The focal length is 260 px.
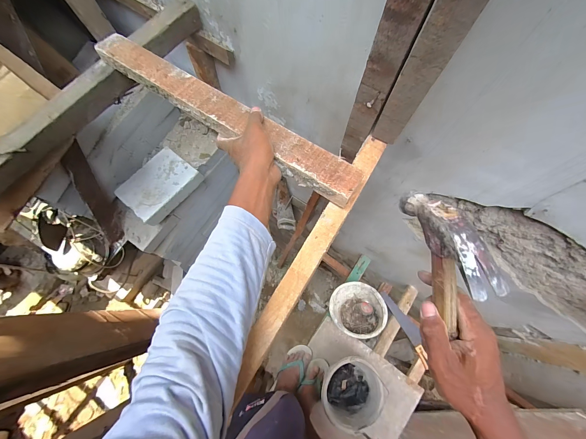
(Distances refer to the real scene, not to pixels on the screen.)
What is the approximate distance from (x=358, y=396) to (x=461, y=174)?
38.81 inches

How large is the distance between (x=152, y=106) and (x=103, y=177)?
0.346 metres

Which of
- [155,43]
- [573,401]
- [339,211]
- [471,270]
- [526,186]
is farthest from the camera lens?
[573,401]

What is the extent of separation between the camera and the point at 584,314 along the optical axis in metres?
0.703

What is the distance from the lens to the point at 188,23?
1.990 ft

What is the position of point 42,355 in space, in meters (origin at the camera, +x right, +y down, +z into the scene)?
(-1.067, 0.580, 1.100)

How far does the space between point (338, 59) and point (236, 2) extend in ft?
0.819

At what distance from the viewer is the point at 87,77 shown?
0.521 m

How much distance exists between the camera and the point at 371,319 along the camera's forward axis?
3.973 feet

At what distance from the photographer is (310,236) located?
15.55 inches

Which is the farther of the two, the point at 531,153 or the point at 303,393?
the point at 303,393

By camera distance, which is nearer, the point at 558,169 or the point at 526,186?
the point at 558,169

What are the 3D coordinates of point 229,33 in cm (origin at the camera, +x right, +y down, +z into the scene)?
(-14.9, -43.7, 60.8)

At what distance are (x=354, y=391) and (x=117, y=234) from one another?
1229mm

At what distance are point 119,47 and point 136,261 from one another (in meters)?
1.994

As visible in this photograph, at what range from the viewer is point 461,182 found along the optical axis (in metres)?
0.580

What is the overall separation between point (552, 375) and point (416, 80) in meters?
1.609

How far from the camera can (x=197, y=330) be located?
0.254 m

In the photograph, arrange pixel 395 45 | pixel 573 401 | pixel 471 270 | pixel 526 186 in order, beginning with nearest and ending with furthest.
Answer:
pixel 471 270
pixel 395 45
pixel 526 186
pixel 573 401

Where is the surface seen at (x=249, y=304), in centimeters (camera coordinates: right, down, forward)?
(-5.0, 9.9, 29.9)

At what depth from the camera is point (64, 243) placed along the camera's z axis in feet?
4.957

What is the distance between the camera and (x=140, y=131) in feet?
3.513

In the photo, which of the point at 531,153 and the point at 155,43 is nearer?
the point at 531,153
